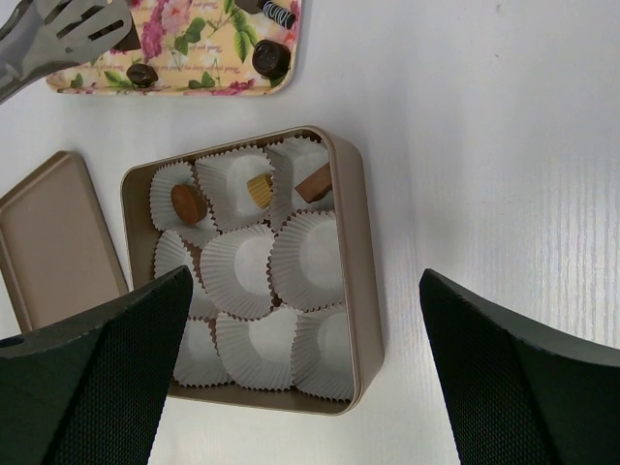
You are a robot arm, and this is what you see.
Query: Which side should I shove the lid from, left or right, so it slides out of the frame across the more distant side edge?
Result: left
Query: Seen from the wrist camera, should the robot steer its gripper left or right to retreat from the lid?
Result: right
